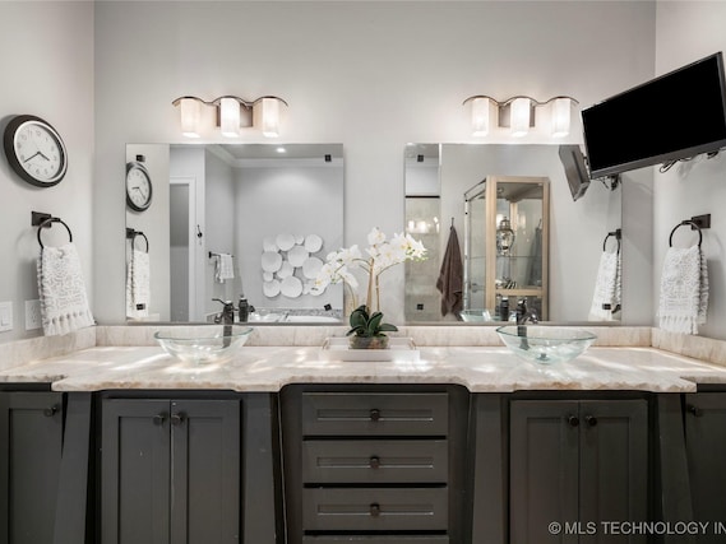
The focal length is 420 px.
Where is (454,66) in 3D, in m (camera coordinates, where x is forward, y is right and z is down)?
(2.29, 0.51, -1.12)

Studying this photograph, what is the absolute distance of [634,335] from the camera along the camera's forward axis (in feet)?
7.40

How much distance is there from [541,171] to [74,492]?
2.57 meters

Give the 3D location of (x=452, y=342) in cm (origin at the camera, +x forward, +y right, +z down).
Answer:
(228, 49, 38)

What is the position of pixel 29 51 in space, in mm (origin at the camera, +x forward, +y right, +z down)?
(1917, -1485, -986)

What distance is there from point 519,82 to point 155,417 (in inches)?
94.4

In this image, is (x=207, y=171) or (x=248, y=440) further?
(x=207, y=171)

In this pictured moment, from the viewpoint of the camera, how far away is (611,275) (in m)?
2.25

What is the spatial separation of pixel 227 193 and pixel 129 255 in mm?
642

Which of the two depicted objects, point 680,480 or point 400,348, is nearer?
point 680,480

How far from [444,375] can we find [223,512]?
1.01m

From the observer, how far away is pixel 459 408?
1688 millimetres

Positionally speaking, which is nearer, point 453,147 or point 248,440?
point 248,440

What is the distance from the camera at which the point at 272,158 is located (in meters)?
2.31

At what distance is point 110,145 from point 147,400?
1471mm

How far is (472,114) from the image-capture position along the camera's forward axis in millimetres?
2241

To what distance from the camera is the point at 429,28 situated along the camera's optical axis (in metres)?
2.29

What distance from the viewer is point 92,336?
231 centimetres

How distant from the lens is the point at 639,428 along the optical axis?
1.61 m

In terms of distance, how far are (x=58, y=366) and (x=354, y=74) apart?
2.01 meters

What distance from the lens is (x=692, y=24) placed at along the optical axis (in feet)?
6.46
